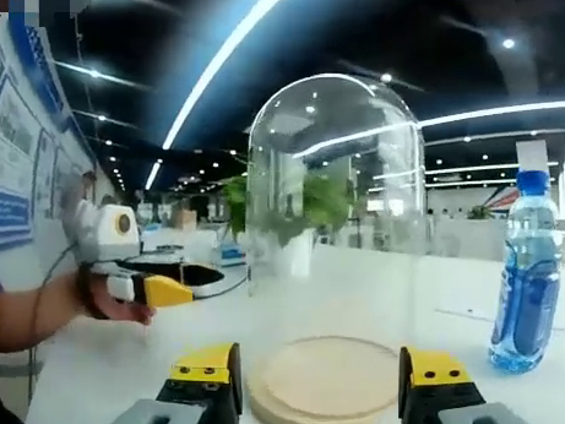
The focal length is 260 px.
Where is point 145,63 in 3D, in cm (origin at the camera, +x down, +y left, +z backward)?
(-189.1, 183.1, -258.7)

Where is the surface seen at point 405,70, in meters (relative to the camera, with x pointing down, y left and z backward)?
(-1.774, -1.432, -2.581)

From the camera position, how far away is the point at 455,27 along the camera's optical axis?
167.8 centimetres

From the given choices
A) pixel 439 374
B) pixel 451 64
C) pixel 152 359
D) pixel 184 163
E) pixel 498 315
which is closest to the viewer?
pixel 439 374

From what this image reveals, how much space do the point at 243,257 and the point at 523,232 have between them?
0.793 metres

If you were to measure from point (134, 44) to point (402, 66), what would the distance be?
3.242 metres

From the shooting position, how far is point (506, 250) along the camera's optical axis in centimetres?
18.3

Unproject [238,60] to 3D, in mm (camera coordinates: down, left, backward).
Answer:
(-1878, 608, -2815)

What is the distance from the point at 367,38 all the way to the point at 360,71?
578 millimetres

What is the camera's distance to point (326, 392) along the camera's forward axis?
173 mm

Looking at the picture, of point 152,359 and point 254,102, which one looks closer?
point 152,359

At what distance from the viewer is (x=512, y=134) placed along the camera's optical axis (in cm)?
301.6

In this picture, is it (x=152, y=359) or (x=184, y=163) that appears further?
(x=184, y=163)

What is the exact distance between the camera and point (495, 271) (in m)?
0.587

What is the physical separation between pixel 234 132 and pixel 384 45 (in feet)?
10.331

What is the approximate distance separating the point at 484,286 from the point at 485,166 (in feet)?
16.692

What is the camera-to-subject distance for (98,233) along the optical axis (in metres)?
0.240

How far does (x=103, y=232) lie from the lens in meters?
0.246

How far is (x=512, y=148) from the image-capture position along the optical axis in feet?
11.423

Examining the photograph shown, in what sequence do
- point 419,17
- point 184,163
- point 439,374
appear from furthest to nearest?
point 184,163
point 419,17
point 439,374

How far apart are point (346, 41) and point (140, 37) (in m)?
2.349

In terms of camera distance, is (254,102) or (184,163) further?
(184,163)

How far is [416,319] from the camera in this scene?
0.346m
